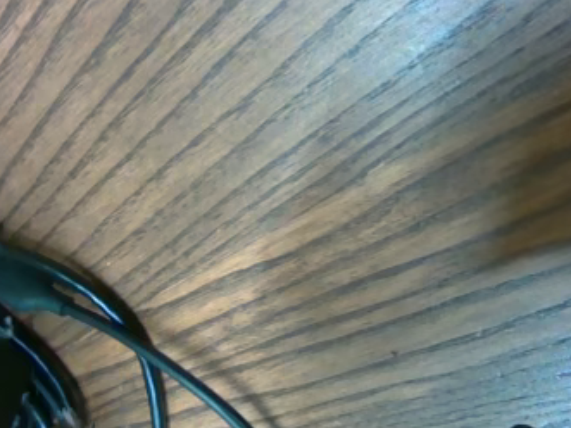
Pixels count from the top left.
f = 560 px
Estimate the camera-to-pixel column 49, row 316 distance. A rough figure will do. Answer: Around 189 mm
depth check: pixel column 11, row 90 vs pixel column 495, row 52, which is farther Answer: Pixel column 11, row 90
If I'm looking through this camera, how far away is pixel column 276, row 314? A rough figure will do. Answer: Around 151 mm
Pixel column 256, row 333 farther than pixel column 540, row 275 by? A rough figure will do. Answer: Around 37 mm
